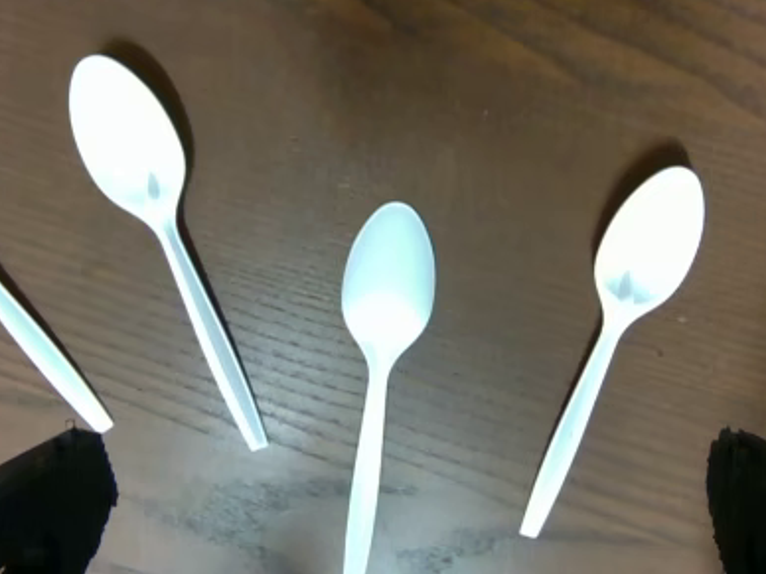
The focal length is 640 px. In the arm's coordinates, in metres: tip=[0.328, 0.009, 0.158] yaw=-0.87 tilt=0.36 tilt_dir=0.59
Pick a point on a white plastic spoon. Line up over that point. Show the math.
White plastic spoon: at (389, 271)
Going straight down, the gripper lands at: (382, 283)
Offset right in the image ~ 0.003 m
Offset up in the image ~ 0.005 m
Image right, in the arm's axes = (cos(yaw), sin(yaw)) = (cos(-0.87), sin(-0.87)) = (0.645, -0.764)
Image up, in the arm's axes = (-sin(yaw), cos(yaw)) = (0.764, 0.645)
Move = offset right * image right + offset up * image up = 0.003 * (0.645, -0.764) + 0.005 * (0.764, 0.645) = (0.006, 0.001) m
Target = tip + move = (0.328, 0.009) + (0.006, 0.001) = (0.334, 0.010) m
Length of the move = sqrt(0.006**2 + 0.001**2) = 0.006 m
Lined up already (within 0.02 m)? 0.006 < 0.02, so yes
